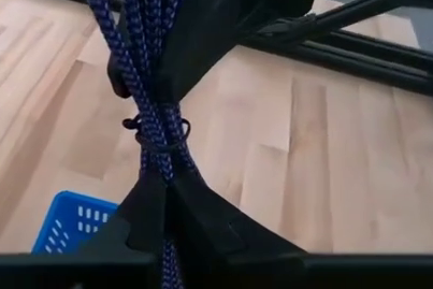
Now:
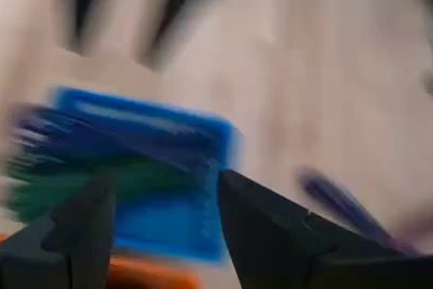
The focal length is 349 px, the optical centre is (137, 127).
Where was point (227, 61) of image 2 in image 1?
[236, 163]
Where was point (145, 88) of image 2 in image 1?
hidden
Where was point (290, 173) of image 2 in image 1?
out of view
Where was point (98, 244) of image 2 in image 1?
on the gripper
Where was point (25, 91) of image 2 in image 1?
[26, 184]
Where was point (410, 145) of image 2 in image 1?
out of view
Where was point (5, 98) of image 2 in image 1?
[5, 190]
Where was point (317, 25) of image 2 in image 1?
[328, 129]
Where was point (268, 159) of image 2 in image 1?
hidden
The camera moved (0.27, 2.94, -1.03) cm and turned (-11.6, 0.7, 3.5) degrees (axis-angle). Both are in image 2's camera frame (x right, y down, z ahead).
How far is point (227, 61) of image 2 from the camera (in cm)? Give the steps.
In image 1: (236, 163)
Lens distortion: small
Without the rotation = (236, 163) rotated by (11.6, -0.7, -3.5) degrees = (231, 86)
Shift in y = 86 - 61 = 25 px
Pixels from centre = 86 - 127 = -41 px
Depth = (focal length * move down - pixels from centre * move ahead) / shift = (349 * 2.94 - (-41) * (-1.03)) / 25 = (1026.06 - 42.23) / 25 = 983.83 / 25 = 39.4 cm
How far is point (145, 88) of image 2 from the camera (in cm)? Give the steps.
In image 1: hidden, so can't triangulate
Depth ~ 36.9 cm
